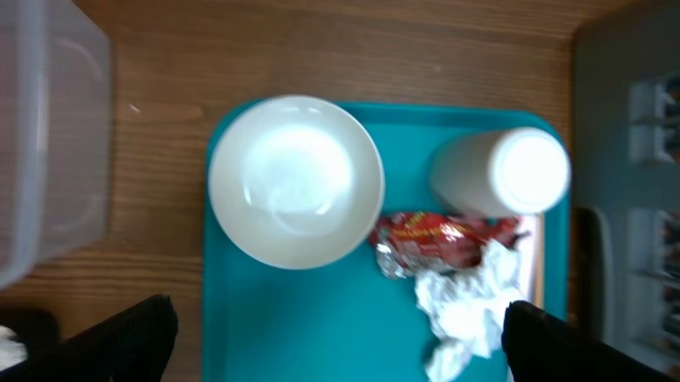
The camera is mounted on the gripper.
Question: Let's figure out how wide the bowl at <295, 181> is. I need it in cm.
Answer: 11.9 centimetres

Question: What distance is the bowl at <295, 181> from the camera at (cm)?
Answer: 27.1 centimetres

